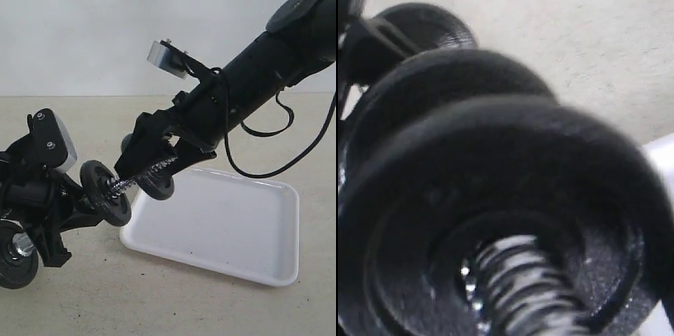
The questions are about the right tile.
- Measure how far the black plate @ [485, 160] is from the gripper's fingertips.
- 3.9 centimetres
